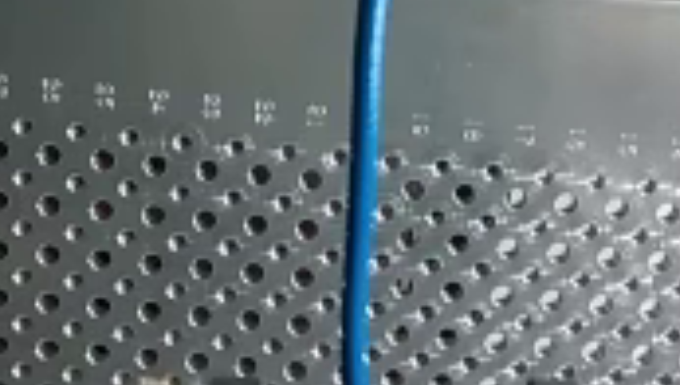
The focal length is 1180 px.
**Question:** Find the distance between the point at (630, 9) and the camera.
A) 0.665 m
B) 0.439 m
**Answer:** B) 0.439 m

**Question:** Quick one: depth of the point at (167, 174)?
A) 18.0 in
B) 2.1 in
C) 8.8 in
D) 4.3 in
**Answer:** A) 18.0 in

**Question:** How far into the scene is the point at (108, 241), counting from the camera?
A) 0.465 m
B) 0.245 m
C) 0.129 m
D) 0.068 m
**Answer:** A) 0.465 m

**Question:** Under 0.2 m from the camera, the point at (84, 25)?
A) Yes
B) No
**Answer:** B) No

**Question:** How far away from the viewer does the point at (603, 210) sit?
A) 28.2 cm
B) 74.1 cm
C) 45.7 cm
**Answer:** C) 45.7 cm

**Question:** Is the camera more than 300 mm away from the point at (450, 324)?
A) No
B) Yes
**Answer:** B) Yes

